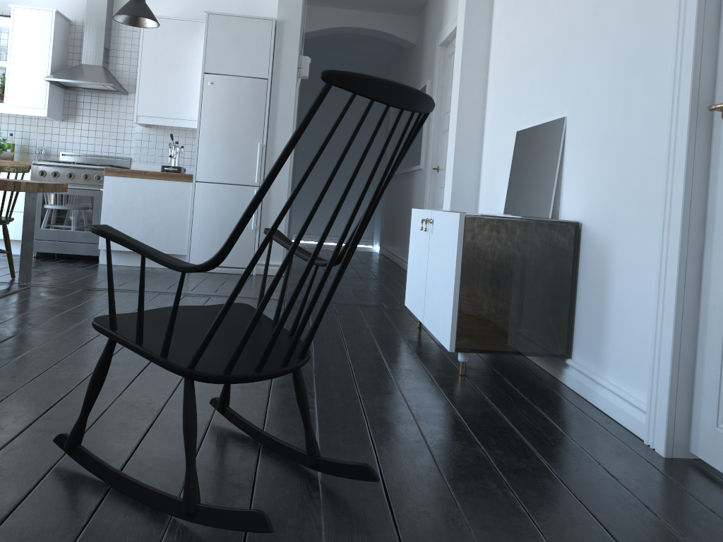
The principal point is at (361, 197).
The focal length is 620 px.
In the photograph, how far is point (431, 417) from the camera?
2213 millimetres

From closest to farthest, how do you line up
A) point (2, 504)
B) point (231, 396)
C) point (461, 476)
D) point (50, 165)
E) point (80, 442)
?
point (2, 504)
point (80, 442)
point (461, 476)
point (231, 396)
point (50, 165)

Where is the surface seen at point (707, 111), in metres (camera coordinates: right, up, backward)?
(1.12, 0.28, -2.02)

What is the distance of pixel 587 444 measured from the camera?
207 cm

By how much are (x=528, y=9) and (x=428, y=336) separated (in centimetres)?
203

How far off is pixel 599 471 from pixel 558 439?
241mm

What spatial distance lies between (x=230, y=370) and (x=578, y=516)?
947 millimetres

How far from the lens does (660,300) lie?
6.88 feet

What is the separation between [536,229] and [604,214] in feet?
19.1

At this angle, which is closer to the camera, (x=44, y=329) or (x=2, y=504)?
(x=2, y=504)

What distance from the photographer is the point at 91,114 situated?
6.38 metres

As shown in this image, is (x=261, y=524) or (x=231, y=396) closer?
(x=261, y=524)

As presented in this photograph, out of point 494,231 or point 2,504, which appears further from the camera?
point 494,231

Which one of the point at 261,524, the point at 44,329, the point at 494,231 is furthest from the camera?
the point at 494,231

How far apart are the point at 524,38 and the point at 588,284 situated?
1697 mm

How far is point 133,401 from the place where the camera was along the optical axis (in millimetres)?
2146

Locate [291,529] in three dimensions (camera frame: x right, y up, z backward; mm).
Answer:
(-158, -748, -1397)

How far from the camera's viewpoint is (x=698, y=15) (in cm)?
202

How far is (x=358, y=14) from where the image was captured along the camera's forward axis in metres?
7.68

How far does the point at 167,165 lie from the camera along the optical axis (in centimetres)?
631

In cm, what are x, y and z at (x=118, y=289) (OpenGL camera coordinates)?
(-170, -65, -435)

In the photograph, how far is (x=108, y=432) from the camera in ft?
6.12

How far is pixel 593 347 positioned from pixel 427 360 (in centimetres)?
79
